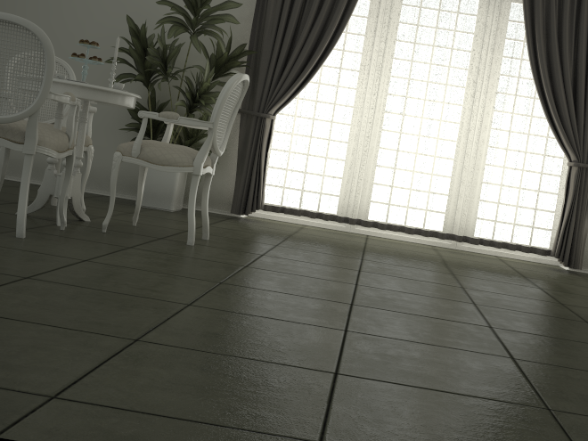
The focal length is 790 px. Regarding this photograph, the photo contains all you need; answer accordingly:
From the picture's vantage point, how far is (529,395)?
92.5 inches

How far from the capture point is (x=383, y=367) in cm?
243

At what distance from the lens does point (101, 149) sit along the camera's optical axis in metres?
7.32

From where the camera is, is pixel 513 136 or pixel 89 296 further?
pixel 513 136

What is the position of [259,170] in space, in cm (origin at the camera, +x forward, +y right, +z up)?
(685, -30, 43)

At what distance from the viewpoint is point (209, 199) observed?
723 centimetres

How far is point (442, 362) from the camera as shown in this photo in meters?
2.62

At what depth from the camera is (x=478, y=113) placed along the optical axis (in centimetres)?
685

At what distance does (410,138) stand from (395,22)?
105cm

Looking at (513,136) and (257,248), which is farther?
(513,136)

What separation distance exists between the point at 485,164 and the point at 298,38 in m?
1.97

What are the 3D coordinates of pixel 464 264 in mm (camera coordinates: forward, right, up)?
(6020, 1317, -338)

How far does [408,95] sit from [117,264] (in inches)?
155

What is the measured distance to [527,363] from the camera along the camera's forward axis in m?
2.80

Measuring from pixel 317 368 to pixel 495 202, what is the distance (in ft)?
16.1

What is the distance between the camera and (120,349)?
222 cm

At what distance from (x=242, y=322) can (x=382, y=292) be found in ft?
4.31

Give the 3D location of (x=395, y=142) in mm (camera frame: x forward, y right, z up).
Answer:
(6924, 898, 688)

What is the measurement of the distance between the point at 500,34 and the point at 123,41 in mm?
3415

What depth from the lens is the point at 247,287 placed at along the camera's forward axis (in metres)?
3.52

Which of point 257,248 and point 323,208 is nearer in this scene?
point 257,248

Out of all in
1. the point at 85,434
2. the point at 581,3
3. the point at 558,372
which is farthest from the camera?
the point at 581,3

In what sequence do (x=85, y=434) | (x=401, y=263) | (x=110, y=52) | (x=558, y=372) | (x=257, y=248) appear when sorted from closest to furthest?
(x=85, y=434) → (x=558, y=372) → (x=257, y=248) → (x=401, y=263) → (x=110, y=52)
